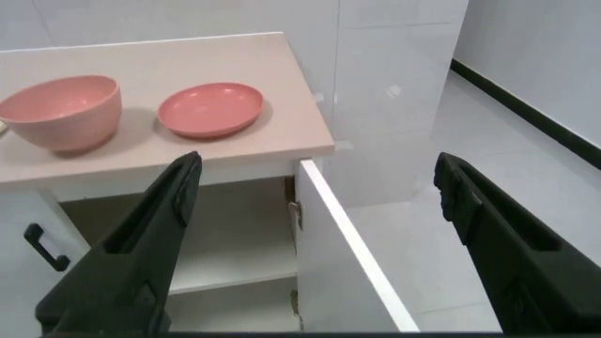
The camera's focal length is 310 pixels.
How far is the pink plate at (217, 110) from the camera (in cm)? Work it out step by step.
Actual size ≈ 15.9 cm
Edges: (159, 110), (260, 110)
Size in pixels = 260 - 159 = 101 px
Distance from the camera = focal length × actual size / size in pixels = 310 × 15.9 / 101 = 48.8 cm
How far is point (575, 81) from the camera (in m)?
1.351
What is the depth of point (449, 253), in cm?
107.6
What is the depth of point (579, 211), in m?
1.188
